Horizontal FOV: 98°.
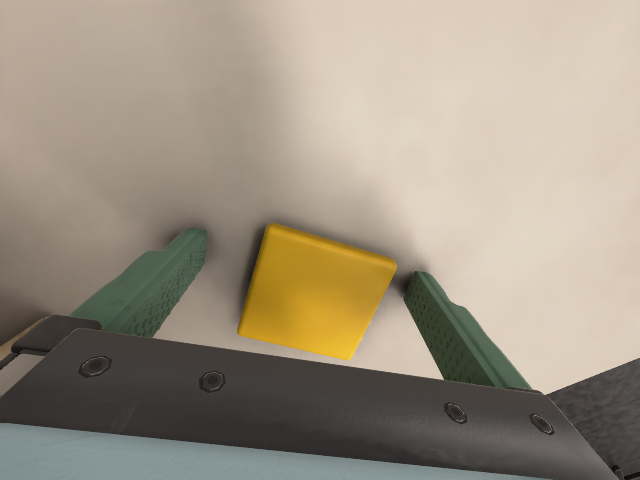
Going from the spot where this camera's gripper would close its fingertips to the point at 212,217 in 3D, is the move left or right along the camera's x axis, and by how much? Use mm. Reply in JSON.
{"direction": "left", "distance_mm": 49}

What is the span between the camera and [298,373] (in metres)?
0.060

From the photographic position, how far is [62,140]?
0.405 ft

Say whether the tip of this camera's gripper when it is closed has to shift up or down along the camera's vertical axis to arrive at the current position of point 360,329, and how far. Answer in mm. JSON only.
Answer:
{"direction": "down", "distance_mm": 36}

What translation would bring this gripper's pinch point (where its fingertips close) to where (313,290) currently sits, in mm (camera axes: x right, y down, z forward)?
(1, 12, -5)

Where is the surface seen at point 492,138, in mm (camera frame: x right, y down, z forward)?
(79, -46, 129)

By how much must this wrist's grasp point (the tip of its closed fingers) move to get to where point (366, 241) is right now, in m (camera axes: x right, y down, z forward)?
(0.029, -0.014, -0.004)

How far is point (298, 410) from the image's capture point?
2.05 inches

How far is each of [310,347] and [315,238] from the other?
6.7 centimetres

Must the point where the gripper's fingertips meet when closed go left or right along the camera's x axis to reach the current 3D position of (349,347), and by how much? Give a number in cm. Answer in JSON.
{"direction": "right", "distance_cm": 2.1}

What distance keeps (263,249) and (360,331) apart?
0.073m

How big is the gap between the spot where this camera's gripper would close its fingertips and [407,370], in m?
0.101

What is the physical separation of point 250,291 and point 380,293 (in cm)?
6.8

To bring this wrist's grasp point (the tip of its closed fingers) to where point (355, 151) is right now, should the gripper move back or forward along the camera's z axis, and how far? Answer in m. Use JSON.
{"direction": "back", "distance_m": 0.023}

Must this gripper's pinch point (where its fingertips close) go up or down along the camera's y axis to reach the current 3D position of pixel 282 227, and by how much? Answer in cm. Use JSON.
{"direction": "up", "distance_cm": 2.1}

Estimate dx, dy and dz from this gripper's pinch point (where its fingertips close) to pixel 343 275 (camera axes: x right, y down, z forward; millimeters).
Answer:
(16, 4, -8)

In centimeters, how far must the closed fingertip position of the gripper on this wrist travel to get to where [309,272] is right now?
0.9

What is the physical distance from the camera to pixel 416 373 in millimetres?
188

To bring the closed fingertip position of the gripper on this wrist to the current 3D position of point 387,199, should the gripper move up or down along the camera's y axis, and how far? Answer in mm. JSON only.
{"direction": "up", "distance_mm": 35}

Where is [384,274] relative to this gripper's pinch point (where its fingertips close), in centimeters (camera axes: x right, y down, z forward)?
(3.7, 0.3, -0.7)
